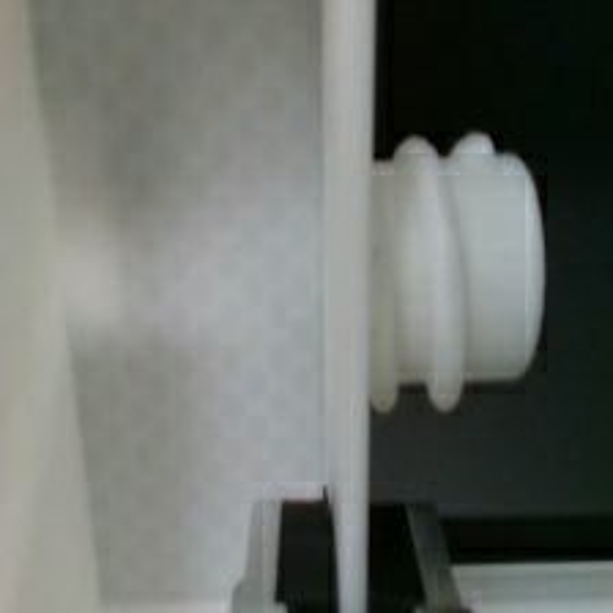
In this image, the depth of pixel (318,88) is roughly 3.9 inches.
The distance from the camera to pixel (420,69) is 3.6 inches.
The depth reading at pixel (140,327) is 4.3 inches.
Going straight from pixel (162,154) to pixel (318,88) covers 1.5 inches.
